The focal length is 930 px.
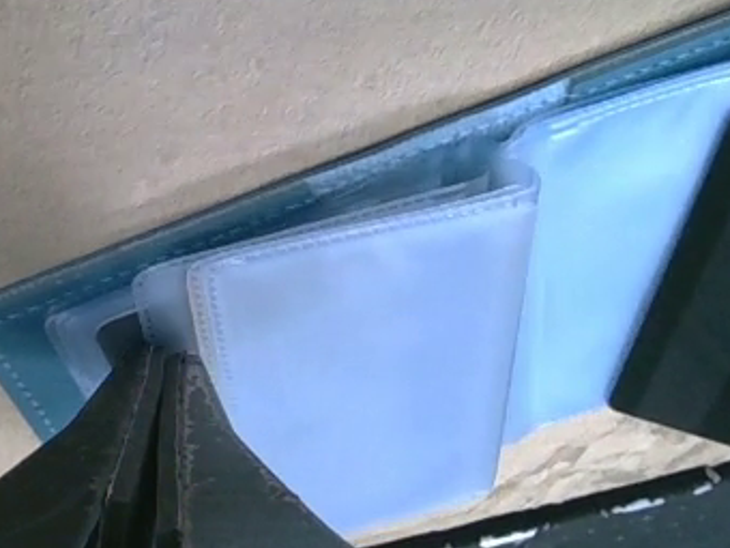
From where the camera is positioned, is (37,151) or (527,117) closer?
(37,151)

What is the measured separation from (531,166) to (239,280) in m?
0.051

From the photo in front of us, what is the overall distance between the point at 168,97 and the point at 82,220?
0.024m

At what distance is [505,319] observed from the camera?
16.9 centimetres

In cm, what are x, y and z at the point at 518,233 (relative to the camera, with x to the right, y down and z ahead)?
(2.4, -0.7, 15.5)

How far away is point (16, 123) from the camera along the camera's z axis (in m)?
0.115

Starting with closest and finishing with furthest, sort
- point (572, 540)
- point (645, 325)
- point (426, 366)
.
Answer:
point (426, 366) → point (645, 325) → point (572, 540)

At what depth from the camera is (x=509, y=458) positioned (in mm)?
246

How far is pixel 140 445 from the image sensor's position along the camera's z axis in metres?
0.099

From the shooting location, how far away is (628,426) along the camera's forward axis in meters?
0.260

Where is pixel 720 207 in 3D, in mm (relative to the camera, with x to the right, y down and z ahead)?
(62, -12, 176)

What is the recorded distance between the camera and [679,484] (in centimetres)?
30.3

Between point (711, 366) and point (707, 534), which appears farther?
point (707, 534)

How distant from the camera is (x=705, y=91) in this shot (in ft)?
0.512

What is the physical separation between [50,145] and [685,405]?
0.492 feet

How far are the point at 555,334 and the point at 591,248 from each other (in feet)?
0.079

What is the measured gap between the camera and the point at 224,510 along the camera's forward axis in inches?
3.28

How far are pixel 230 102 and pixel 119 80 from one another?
17mm

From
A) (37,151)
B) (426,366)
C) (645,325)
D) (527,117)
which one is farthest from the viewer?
(645,325)

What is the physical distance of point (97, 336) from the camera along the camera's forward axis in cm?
14.2

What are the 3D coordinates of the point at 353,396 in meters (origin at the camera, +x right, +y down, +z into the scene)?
(-0.003, 0.022, 0.170)

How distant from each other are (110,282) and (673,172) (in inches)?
3.85
